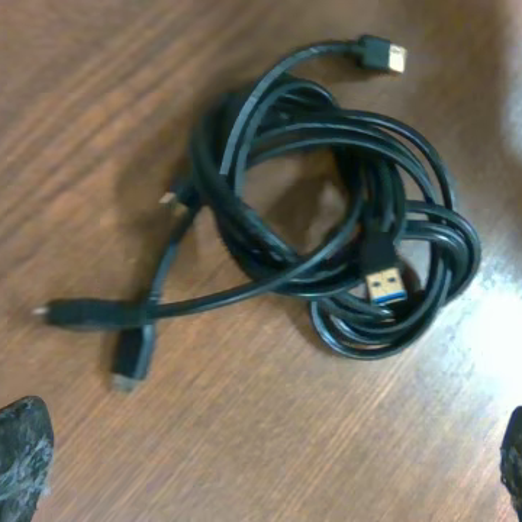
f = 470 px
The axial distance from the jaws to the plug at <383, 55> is 18.5cm.
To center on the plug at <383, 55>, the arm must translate right.
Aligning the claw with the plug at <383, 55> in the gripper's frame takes 4.9cm right and 6.1cm up.
